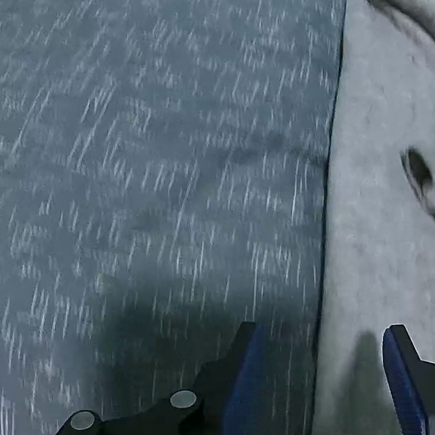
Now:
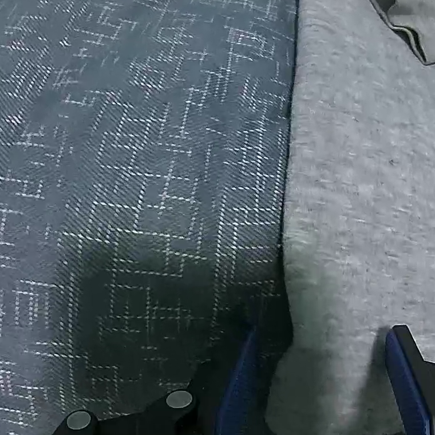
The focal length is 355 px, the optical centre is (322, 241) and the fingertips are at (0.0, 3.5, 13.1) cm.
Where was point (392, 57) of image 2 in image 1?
[422, 260]
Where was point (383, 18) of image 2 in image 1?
[417, 193]
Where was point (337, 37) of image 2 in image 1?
[366, 256]
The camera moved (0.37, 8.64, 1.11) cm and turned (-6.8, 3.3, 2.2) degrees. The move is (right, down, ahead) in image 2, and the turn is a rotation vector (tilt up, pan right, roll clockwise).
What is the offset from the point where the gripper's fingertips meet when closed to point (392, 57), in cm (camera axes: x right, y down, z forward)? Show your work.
In image 1: (422, 260)
Lens distortion: too large to triangulate
Depth ≈ 17.7 cm
Right of the camera ≈ 3.9 cm
Down from the camera ≈ -10.3 cm
Offset = (right, down, depth) - fingertips = (3.9, -10.3, 17.7) - (0.0, 3.5, 13.1) = (3.9, -13.8, 4.6) cm
Between the fingers? no
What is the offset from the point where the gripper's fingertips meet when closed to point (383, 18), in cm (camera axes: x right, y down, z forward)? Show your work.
In image 1: (417, 193)
Lens distortion: too large to triangulate
Depth ≈ 18.1 cm
Right of the camera ≈ 3.7 cm
Down from the camera ≈ -13.5 cm
Offset = (right, down, depth) - fingertips = (3.7, -13.5, 18.1) - (0.0, 3.5, 13.1) = (3.7, -17.0, 5.0) cm
Between the fingers? no
